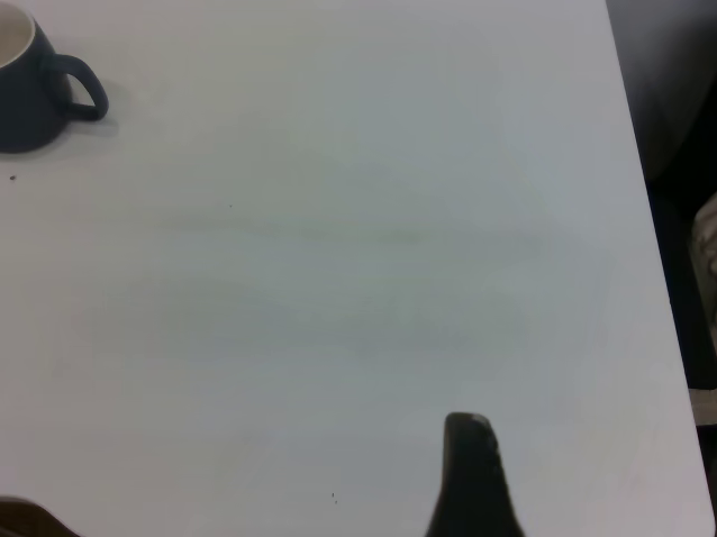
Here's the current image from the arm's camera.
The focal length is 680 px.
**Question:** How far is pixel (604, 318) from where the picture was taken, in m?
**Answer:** 0.523 m.

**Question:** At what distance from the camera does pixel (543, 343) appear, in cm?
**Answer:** 50.9 cm.

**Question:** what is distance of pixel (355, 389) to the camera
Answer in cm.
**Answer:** 48.0 cm.

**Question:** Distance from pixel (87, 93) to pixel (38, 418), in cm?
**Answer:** 27.2 cm.

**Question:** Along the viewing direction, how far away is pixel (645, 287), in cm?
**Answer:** 54.0 cm.

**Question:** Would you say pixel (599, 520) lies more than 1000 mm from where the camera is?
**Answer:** Nope.

